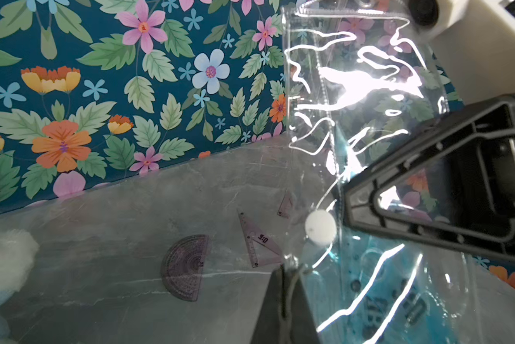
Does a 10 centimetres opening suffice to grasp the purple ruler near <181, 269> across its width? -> yes
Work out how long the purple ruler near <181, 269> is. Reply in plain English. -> Taking its longest dimension, the purple ruler near <181, 269> measures about 8.5 centimetres.
